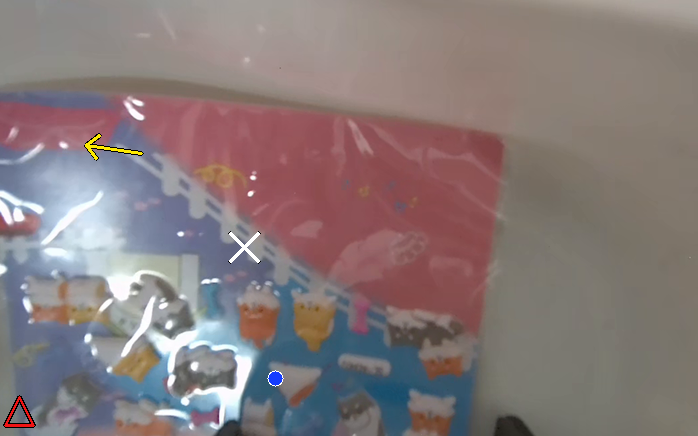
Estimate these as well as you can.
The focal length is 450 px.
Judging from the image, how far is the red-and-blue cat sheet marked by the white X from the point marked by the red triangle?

71 millimeters

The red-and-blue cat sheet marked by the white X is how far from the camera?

97 millimeters

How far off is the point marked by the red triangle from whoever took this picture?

116 millimeters

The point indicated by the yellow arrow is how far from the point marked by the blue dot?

60 millimeters

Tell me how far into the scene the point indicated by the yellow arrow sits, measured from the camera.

95 millimeters

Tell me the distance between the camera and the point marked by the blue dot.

102 millimeters

